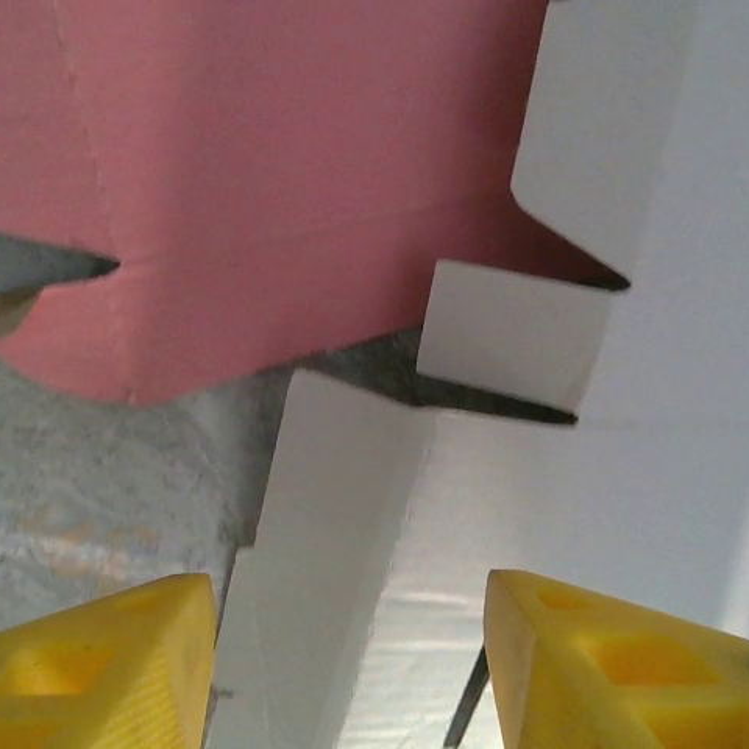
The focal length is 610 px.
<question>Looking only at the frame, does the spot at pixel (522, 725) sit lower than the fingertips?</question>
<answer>Yes</answer>
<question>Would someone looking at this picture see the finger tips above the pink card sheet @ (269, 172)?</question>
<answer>No</answer>
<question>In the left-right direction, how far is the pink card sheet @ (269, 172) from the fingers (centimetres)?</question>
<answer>Left by 1.5 centimetres</answer>
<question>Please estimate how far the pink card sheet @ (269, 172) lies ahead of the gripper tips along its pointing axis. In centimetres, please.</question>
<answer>5.3 centimetres</answer>
